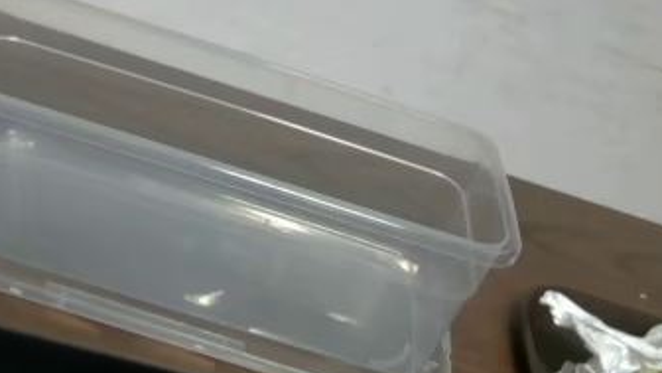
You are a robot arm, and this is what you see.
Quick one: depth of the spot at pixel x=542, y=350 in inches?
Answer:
15.5
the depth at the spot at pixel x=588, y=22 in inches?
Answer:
22.3
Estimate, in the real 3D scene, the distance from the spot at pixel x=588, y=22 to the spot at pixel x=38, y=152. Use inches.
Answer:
18.5
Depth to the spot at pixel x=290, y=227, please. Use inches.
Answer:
11.5
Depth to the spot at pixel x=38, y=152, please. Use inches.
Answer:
11.3
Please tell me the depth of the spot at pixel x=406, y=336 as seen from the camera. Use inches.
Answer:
12.8
